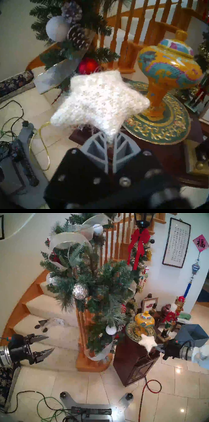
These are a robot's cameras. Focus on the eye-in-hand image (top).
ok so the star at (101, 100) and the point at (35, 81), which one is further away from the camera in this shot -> The point at (35, 81)
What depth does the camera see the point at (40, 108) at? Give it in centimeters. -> Approx. 113.1 centimeters
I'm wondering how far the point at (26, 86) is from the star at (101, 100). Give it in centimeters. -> Approx. 159.0 centimeters
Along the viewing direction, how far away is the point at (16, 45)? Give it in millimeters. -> Approx. 1106 millimeters
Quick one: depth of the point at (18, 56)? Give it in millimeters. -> Approx. 1223 millimeters
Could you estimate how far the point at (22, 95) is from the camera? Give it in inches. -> Approx. 49.1 inches
